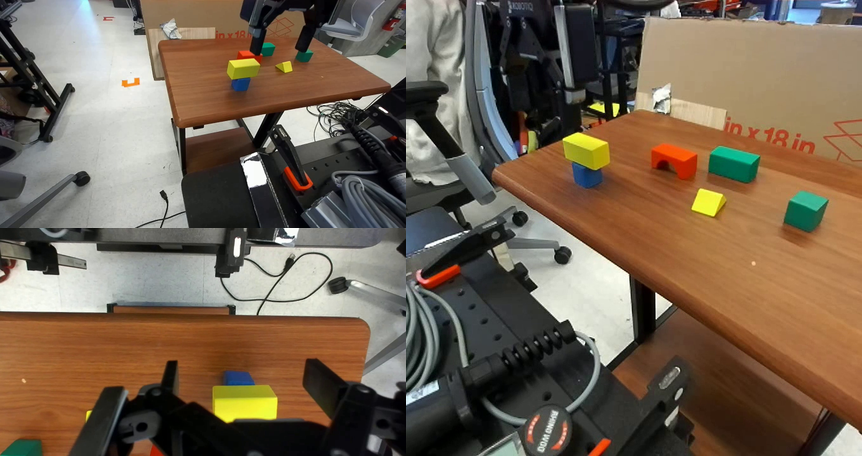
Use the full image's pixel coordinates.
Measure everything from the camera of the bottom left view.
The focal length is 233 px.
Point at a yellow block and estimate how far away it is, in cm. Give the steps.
Pixel: (245, 403)
Edge pixels: (212, 403), (276, 403)
Apparent span = 276 - 212 = 64 px
Physical span ~ 5.8 cm
Depth = focal length * physical span / apparent span = 233 * 5.8 / 64 = 21.1 cm
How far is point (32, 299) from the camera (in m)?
1.011
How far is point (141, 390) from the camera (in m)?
0.117
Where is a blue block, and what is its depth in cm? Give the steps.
Pixel: (238, 378)
Edge pixels: (223, 378), (252, 378)
Apparent span = 252 - 223 = 29 px
Physical span ~ 3.3 cm
Depth = focal length * physical span / apparent span = 233 * 3.3 / 29 = 26.5 cm
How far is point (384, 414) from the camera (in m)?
0.112
